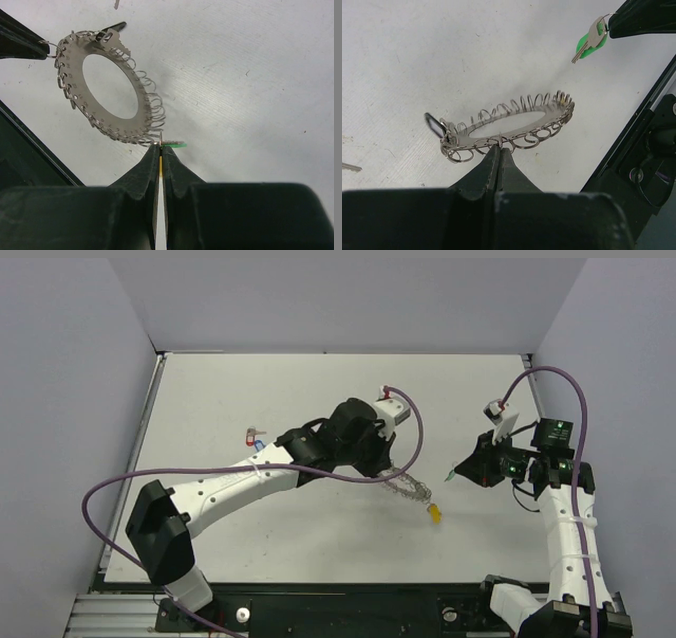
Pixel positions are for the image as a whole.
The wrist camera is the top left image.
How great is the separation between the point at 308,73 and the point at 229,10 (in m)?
0.152

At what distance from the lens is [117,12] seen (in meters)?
0.397

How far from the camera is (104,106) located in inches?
15.29

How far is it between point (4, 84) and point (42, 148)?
7.68 inches

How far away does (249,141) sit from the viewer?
0.305 meters

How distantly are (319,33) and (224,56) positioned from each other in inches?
5.03

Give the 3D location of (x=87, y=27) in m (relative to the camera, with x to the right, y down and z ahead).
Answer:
(-0.161, -0.197, 0.418)

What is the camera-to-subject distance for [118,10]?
39.7 cm

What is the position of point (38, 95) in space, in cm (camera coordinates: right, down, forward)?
(-27.5, -6.3, 44.5)

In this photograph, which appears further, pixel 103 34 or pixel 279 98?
pixel 279 98

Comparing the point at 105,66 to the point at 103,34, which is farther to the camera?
the point at 105,66

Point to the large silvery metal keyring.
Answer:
(122, 125)

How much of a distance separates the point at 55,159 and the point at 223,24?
39.5 cm

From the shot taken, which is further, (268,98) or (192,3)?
(192,3)

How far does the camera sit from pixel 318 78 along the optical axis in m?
0.284

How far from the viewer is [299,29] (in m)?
0.296

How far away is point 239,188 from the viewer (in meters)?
0.033

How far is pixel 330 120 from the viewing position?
0.275m
